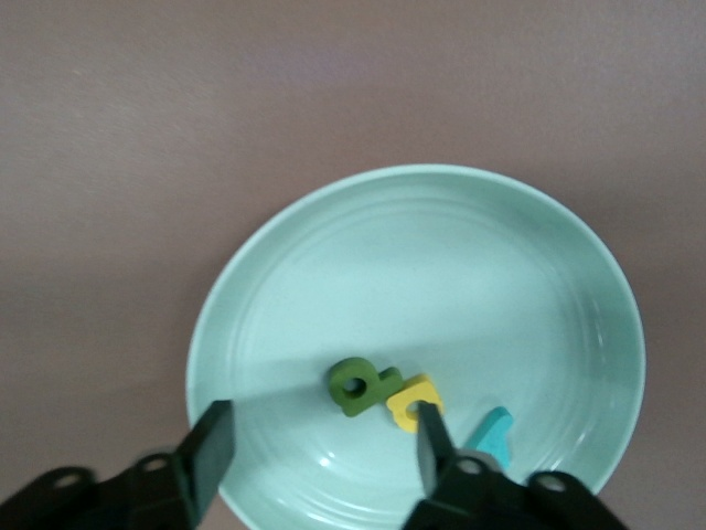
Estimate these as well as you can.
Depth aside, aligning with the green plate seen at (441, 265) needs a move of 2.0in to the right and 2.2in up.
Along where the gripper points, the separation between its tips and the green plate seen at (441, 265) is 1.4in.
